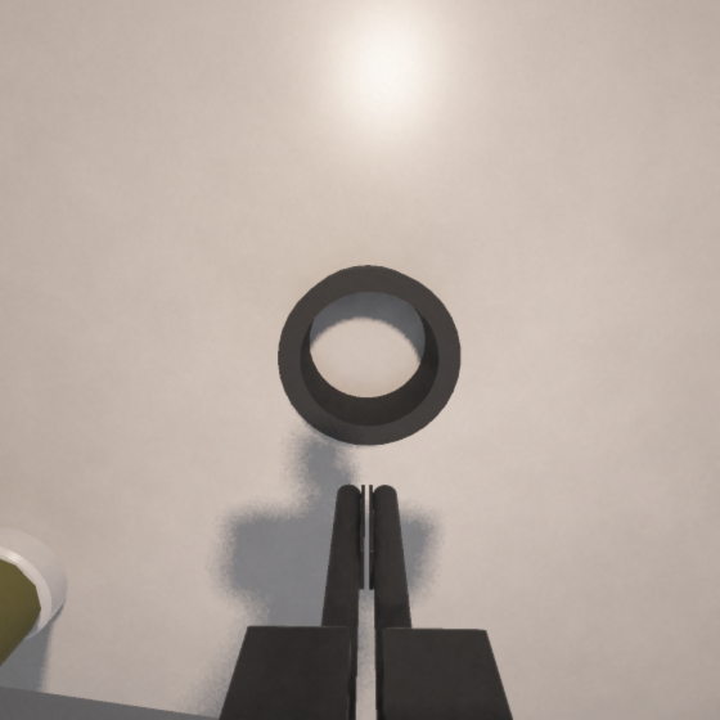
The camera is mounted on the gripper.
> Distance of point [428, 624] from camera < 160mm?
no
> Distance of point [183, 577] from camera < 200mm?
no
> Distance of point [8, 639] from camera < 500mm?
yes
